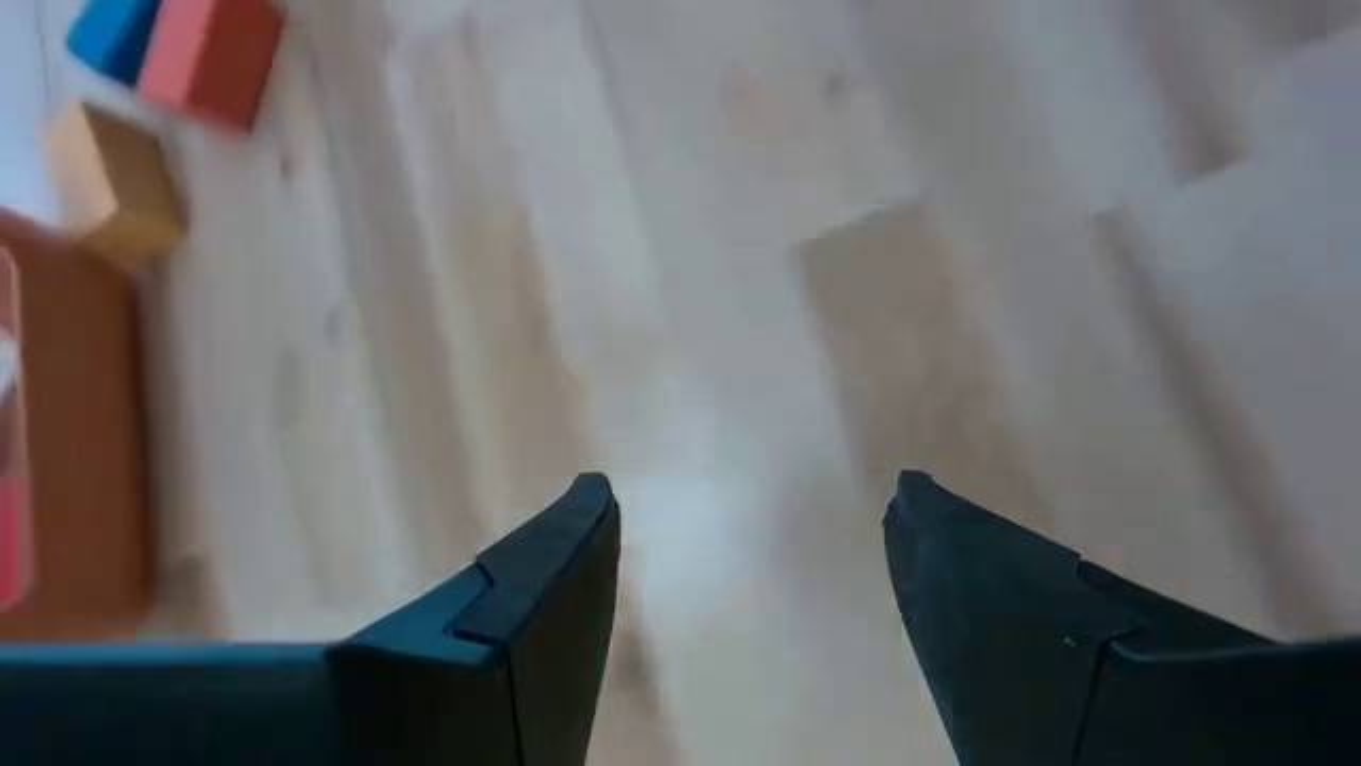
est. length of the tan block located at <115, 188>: 7 centimetres
